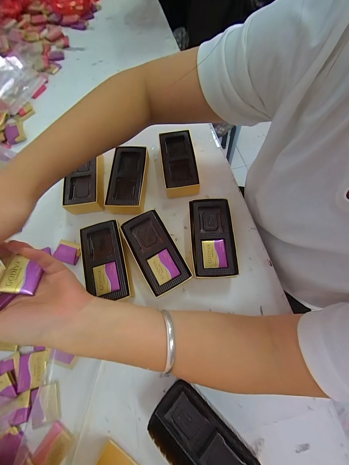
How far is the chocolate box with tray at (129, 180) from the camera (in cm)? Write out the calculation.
Endpoints: (131, 146), (123, 214)
True size ~ 11.4 cm
Size in pixels = sqrt((131 - 123)**2 + (214 - 146)**2) = 68 px
Focal length ~ 180 px
Depth = focal length * true size / size in pixels = 180 * 11.4 / 68 = 30.2 cm
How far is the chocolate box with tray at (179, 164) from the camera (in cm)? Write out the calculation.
Endpoints: (175, 131), (184, 196)
True size ~ 11.4 cm
Size in pixels = sqrt((184 - 175)**2 + (196 - 131)**2) = 66 px
Depth = focal length * true size / size in pixels = 180 * 11.4 / 66 = 31.1 cm
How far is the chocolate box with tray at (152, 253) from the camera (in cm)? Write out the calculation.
Endpoints: (134, 217), (175, 288)
True size ~ 11.9 cm
Size in pixels = sqrt((175 - 134)**2 + (288 - 217)**2) = 82 px
Depth = focal length * true size / size in pixels = 180 * 11.9 / 82 = 26.1 cm
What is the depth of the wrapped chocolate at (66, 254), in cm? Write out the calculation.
Endpoints: (57, 247), (79, 257)
True size ~ 3.8 cm
Size in pixels = sqrt((79 - 57)**2 + (257 - 247)**2) = 24 px
Depth = focal length * true size / size in pixels = 180 * 3.8 / 24 = 28.5 cm
